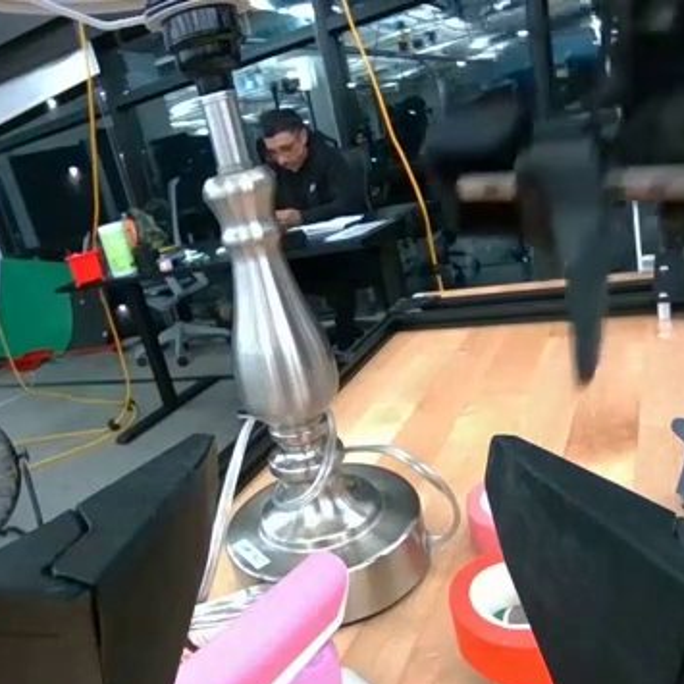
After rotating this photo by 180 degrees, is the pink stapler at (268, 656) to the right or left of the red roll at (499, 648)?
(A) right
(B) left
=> A
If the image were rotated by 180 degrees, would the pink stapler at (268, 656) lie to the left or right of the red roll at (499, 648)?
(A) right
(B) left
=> A
